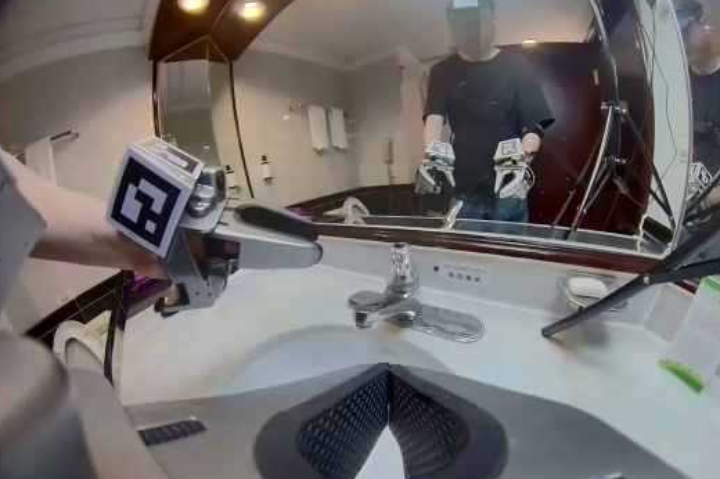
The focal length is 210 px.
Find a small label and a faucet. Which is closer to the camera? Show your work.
Small label: at (467, 276), depth ≈ 38.5 cm
Faucet: at (396, 306), depth ≈ 30.9 cm
Compare the depths: 30.9 < 38.5
Answer: faucet
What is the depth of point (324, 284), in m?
0.521
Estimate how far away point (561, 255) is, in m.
0.277
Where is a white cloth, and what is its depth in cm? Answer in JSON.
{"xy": [316, 114], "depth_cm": 144.3}
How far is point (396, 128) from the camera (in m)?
1.710
